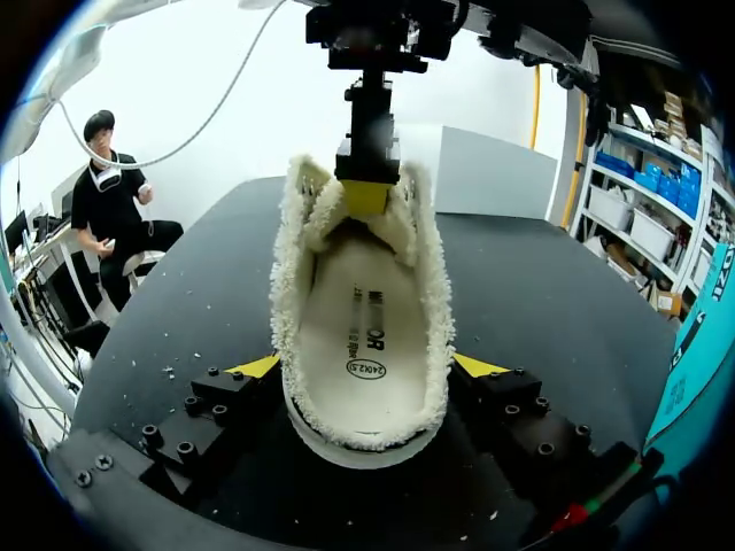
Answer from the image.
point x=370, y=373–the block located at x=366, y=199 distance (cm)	8.2
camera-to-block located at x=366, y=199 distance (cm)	11.7
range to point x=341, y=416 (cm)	7.9
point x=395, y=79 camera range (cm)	115.5
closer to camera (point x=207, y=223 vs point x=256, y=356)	point x=256, y=356
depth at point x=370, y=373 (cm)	9.8
